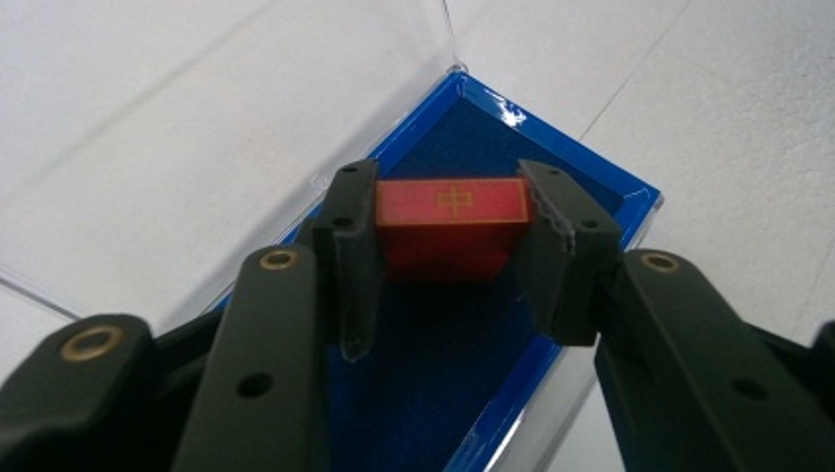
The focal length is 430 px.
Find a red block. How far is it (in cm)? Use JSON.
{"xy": [453, 223], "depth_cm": 7.9}
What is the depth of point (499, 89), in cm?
17.3
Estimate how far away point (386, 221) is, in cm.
8.0
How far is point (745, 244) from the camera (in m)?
0.147
